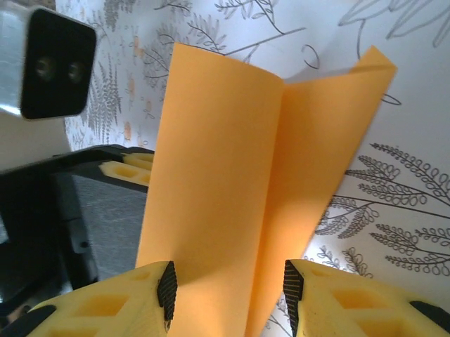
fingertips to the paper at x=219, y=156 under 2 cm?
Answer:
no
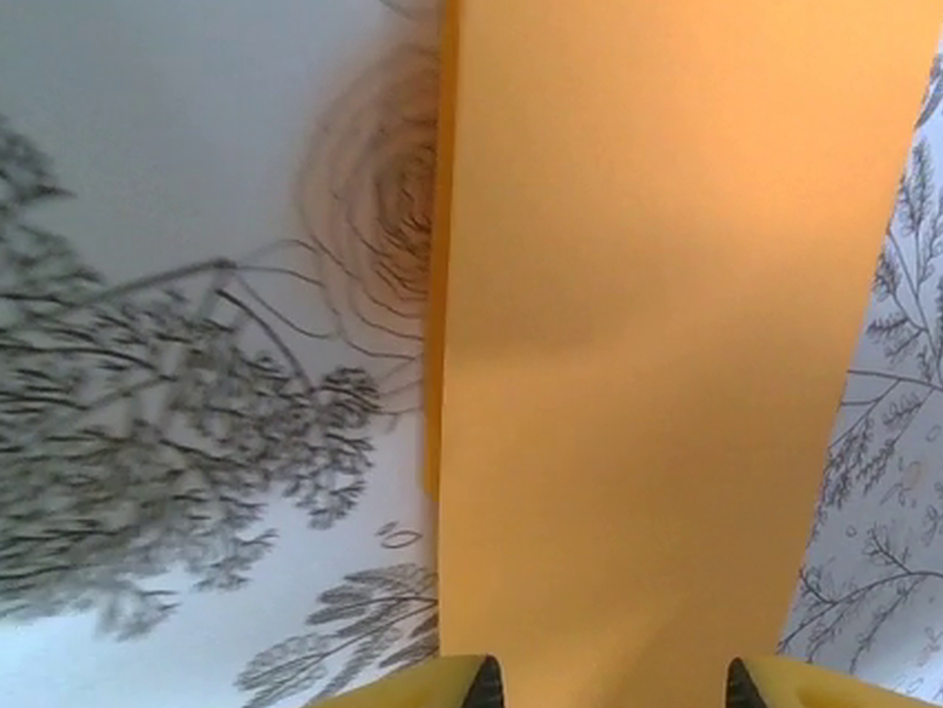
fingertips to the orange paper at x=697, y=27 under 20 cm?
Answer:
yes
